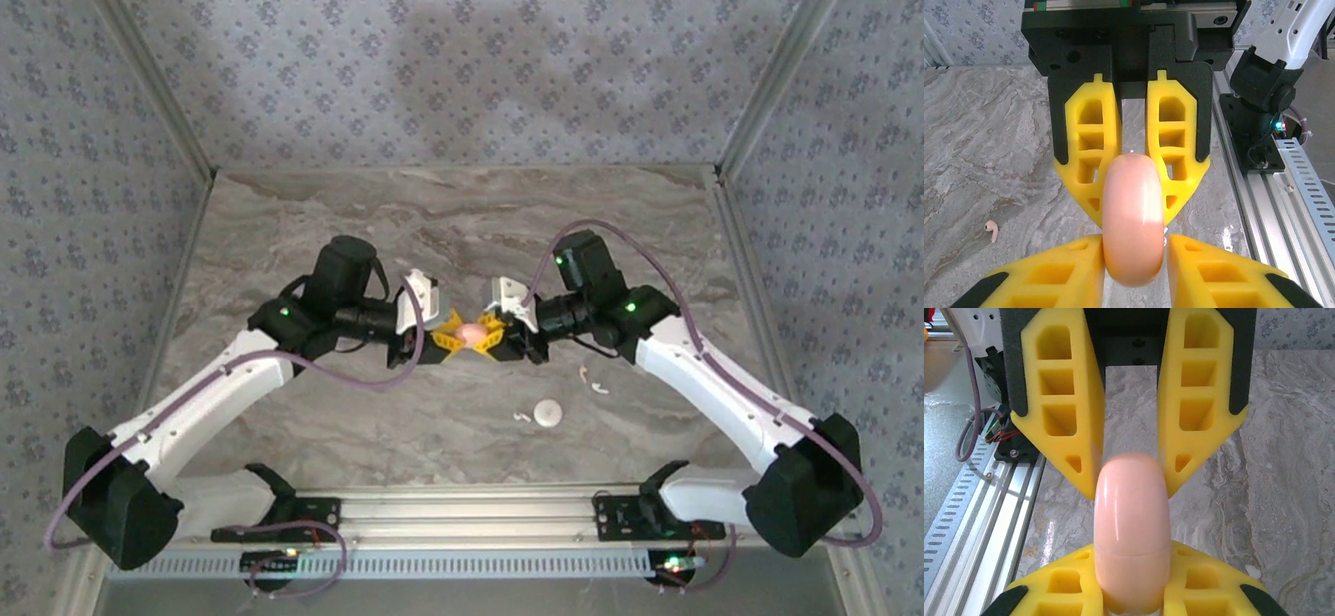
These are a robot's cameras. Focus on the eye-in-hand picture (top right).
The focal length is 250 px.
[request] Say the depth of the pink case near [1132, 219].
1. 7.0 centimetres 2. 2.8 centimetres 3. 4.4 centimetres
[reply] 1
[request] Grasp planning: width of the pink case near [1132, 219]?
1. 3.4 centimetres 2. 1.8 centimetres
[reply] 2
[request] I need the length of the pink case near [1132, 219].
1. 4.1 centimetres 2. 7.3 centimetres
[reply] 1
